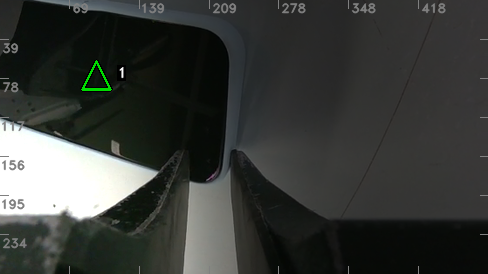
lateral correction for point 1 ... Left.
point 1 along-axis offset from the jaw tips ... 38 millimeters.
